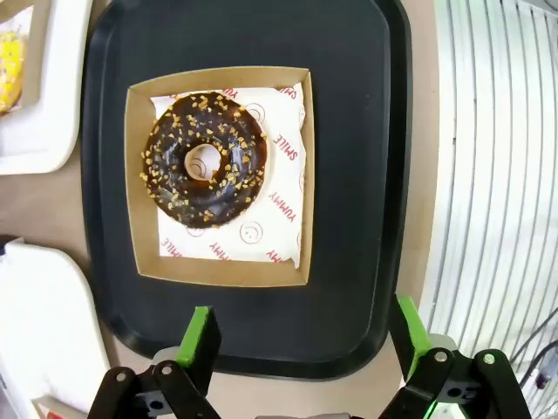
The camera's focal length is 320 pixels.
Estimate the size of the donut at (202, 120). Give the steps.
Physical size ≈ 8.8 cm
Opposite edges: (172, 216), (238, 104)
Size in the image = √((238 - 172)² + (216 - 104)²) = 130 px
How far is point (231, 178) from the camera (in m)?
0.197
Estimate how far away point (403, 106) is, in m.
0.207
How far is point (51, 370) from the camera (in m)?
0.308
